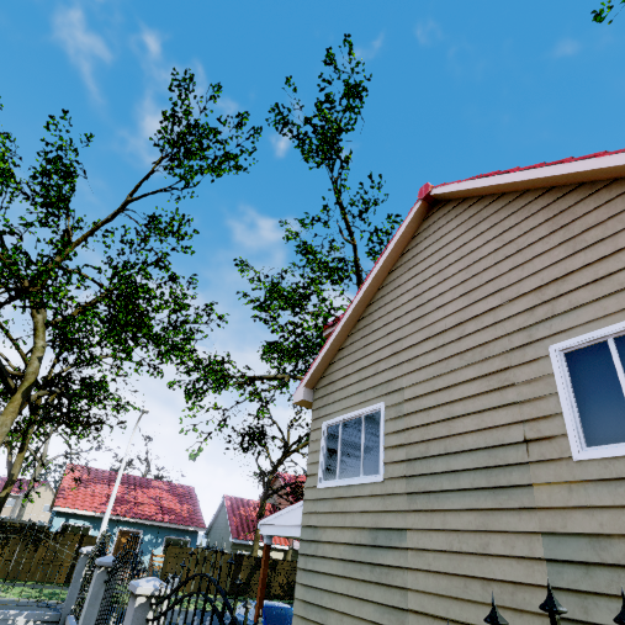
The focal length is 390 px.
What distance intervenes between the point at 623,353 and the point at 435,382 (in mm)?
2522

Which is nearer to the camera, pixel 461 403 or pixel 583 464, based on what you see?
pixel 583 464

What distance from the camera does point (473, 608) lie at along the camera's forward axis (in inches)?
181

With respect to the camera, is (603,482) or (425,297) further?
(425,297)

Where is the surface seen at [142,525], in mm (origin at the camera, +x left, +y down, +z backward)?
(12309, 15450, -27082)

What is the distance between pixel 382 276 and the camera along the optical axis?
8.75m

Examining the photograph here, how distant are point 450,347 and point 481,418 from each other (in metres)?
1.33

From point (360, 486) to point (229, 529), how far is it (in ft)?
94.6

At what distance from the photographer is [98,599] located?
21.0 ft

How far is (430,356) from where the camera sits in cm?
675

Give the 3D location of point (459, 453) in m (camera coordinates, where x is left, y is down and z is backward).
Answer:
(-2.05, 2.00, -5.59)

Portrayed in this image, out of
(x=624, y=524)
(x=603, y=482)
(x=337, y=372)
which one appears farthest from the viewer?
(x=337, y=372)

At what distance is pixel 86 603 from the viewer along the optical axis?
638 cm

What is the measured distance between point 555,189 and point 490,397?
3141mm

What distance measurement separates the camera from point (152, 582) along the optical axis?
4283 mm

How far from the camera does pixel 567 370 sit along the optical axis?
191 inches

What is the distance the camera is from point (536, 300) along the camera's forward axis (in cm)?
550

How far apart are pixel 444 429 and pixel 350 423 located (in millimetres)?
2431

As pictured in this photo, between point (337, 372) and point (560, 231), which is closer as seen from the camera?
point (560, 231)

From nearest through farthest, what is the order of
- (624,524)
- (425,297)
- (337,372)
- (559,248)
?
1. (624,524)
2. (559,248)
3. (425,297)
4. (337,372)

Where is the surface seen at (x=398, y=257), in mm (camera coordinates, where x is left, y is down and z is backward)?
(-1823, -1156, -8635)

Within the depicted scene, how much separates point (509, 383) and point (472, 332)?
3.57 ft

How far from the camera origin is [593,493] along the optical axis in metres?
4.10
